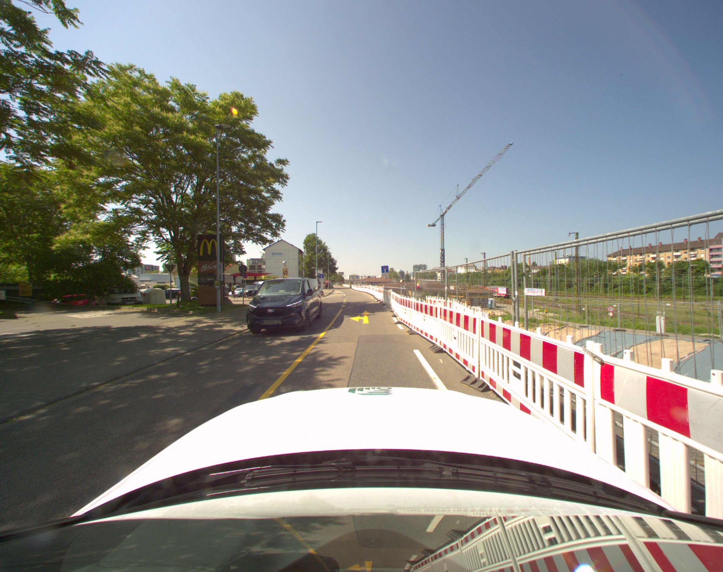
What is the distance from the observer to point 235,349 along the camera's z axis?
23.1ft

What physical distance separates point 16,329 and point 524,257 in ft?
54.6

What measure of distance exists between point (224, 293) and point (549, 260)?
56.5 ft

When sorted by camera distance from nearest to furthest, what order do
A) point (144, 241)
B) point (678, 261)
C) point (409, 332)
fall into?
point (678, 261)
point (409, 332)
point (144, 241)

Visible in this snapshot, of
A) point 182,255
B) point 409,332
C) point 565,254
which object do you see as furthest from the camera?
point 182,255

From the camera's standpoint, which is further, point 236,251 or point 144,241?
point 236,251

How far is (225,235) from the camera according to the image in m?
17.4

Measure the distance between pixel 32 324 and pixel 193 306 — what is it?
619cm

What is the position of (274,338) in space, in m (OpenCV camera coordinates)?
(-2.85, 1.67, 8.39)

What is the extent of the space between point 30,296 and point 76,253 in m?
3.68

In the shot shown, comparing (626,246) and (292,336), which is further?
(292,336)

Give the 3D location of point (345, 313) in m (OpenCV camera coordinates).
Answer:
(-1.17, 1.55, 14.68)

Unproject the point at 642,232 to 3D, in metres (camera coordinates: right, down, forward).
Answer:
(2.39, -0.44, 2.34)

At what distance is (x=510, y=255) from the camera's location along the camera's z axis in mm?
3956

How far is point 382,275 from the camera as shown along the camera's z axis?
2262 centimetres

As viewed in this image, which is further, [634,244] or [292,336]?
[292,336]

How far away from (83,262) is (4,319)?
6420mm

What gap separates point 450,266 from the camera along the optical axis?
684 centimetres

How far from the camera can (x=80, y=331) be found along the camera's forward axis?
9.23 meters

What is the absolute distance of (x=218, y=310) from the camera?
15.0 meters

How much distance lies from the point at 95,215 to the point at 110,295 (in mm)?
7196

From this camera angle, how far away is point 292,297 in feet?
31.2

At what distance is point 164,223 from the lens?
13576 mm
